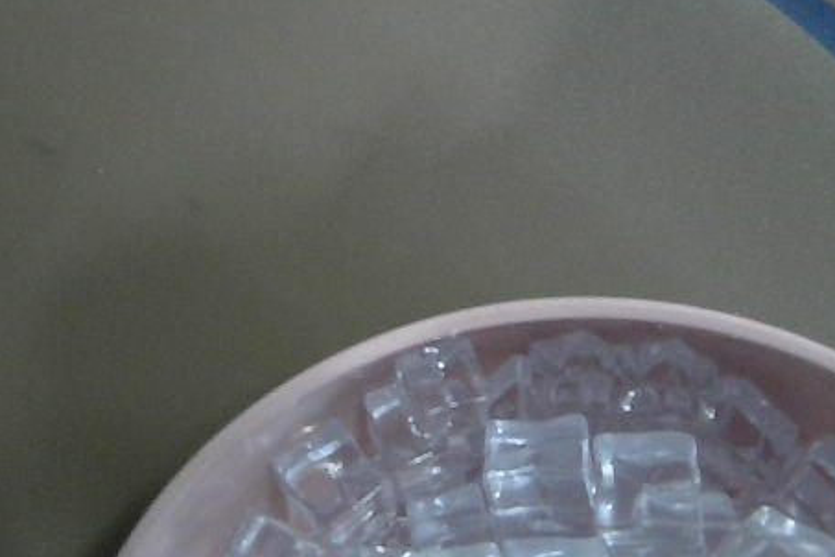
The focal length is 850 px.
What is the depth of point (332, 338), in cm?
25.2
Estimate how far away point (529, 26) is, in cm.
24.3
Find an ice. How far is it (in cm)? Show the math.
Location: (535, 462)
Edges: (534, 423), (540, 535)
Apparent size = √((540 - 534)² + (535 - 423)²) = 112 px
Physical size ≈ 2.5 cm
Depth = focal length · physical size / apparent size = 850 · 2.5 / 112 = 19.0 cm
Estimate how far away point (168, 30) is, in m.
0.25
